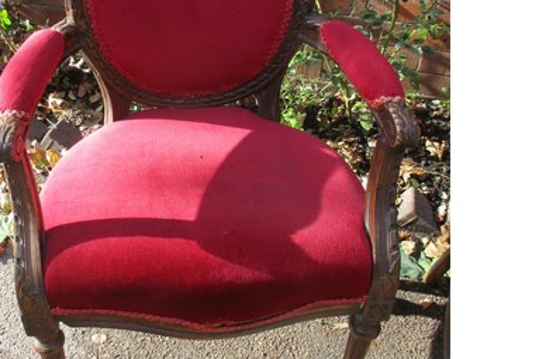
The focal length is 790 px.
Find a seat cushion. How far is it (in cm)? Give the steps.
Position in the image: (201, 223)
Endpoints: (44, 220), (362, 223)
Size in the image = sqrt((362 - 44)^2 + (223 - 220)^2) = 318 px
True size ≈ 56.6 cm
Depth = focal length * true size / size in the image = 790 * 56.6 / 318 = 140.6 cm
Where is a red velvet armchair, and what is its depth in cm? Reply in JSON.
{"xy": [185, 142], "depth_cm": 158.5}
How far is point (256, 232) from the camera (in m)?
1.39
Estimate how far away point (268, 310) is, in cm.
139.1
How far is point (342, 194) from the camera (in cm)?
146.0
